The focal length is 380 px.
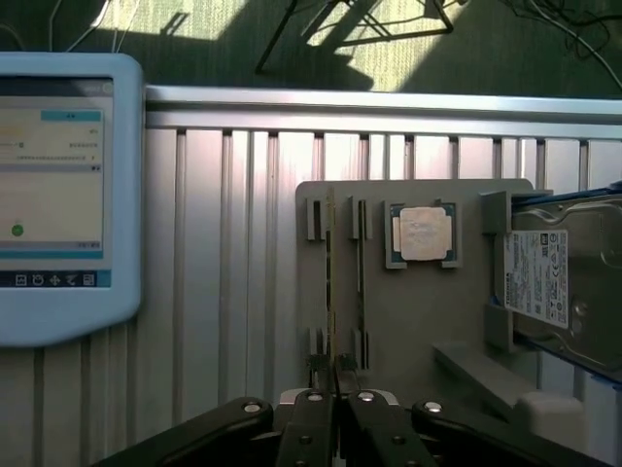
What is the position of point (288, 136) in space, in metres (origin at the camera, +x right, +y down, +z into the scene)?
(-0.019, -0.088, 0.333)

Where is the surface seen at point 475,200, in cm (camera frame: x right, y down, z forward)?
(14.4, -3.3, 33.1)

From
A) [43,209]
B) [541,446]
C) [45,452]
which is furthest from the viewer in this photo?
[45,452]

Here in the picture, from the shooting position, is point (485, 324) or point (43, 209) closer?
point (43, 209)

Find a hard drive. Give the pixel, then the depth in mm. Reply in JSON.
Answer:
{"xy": [563, 282], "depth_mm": 238}

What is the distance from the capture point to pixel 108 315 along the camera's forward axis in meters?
0.290

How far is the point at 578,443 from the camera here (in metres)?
0.194

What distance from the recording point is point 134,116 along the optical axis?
0.297 meters

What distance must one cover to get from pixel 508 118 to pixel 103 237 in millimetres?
360

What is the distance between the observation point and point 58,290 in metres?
0.288

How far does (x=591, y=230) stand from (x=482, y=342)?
15.0 centimetres

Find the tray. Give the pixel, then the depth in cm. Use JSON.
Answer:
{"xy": [408, 321], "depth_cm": 32.8}

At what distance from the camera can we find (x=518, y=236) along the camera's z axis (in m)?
0.286

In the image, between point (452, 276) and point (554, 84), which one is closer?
point (452, 276)

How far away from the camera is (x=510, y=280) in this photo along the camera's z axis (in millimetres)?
298

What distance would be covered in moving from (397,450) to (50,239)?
1.021 feet

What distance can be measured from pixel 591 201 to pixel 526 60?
1223 mm

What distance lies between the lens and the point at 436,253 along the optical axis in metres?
0.315

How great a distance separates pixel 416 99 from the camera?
1.102ft

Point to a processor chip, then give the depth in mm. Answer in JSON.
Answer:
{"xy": [422, 234], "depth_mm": 315}
